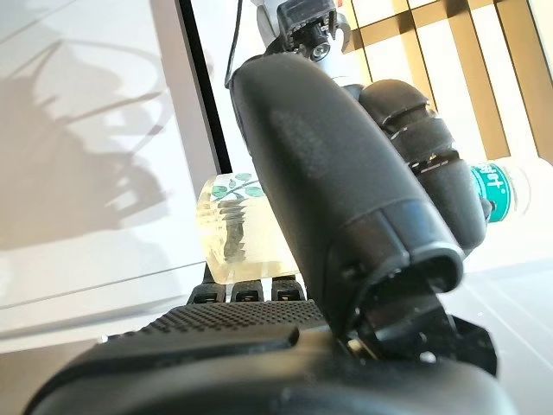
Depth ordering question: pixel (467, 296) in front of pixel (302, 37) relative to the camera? No
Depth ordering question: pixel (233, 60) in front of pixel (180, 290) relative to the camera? Yes
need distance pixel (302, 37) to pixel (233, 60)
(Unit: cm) About 18.9 centimetres
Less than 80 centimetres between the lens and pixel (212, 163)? Yes
